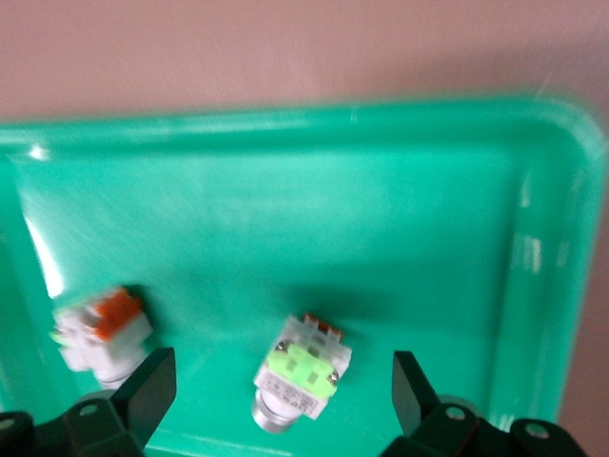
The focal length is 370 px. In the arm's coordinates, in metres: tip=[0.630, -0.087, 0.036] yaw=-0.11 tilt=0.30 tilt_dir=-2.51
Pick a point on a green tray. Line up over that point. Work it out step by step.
Green tray: pixel (430, 226)
Where the gripper would land: (292, 352)
Gap right in the picture ≈ 0.062 m
Gap up in the picture ≈ 0.059 m
Picture right, in the arm's axes = (cos(yaw), sin(yaw)) = (cos(-0.11), sin(-0.11)) = (0.994, -0.110)
Picture up, in the arm's axes = (-sin(yaw), cos(yaw)) = (0.110, 0.994)
Move = gap right × picture right + gap up × picture up = 0.062 × (0.994, -0.110) + 0.059 × (0.110, 0.994) = (0.068, 0.052) m
New position = tip + move = (0.630, -0.087) + (0.068, 0.052) = (0.698, -0.035) m
Length of the move = √(0.068² + 0.052²) = 0.086 m
Lined up before moving (within 0.02 m)? 0.086 ≥ 0.02, so no
